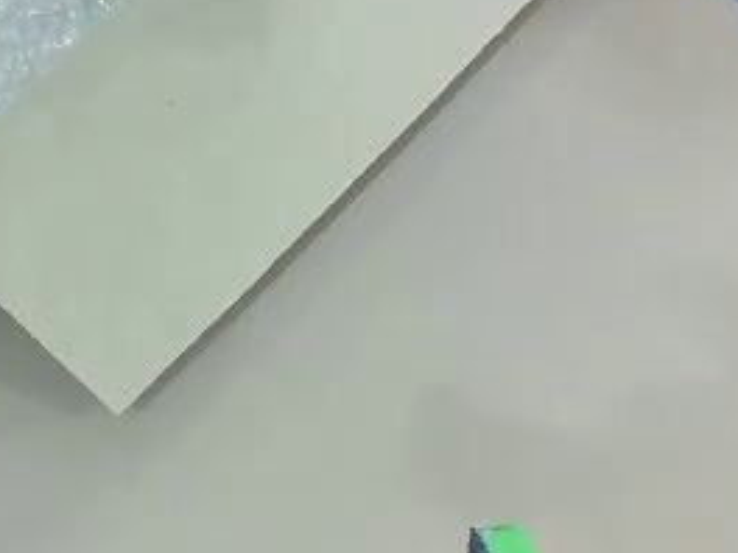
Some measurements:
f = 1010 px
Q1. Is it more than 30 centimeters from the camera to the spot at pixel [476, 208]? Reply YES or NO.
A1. YES

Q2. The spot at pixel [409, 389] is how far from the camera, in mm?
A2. approx. 453 millimeters

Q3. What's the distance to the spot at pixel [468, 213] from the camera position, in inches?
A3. approx. 18.5 inches

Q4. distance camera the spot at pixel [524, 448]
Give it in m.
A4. approx. 0.460 meters

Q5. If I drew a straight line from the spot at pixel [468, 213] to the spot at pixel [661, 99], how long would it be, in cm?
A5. approx. 12.5 centimeters

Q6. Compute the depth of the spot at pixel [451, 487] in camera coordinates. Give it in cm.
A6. approx. 45.1 centimeters

